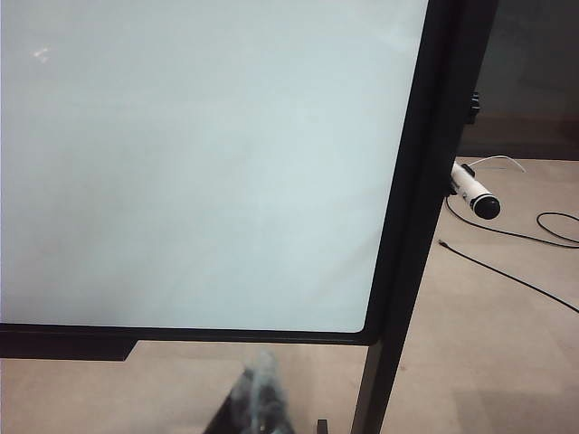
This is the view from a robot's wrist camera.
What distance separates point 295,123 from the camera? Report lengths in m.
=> 0.281
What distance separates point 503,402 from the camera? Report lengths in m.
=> 1.110
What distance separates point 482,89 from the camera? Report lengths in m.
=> 2.341
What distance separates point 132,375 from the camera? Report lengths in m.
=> 1.160
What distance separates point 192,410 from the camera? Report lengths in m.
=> 1.081
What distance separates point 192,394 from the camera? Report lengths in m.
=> 1.117
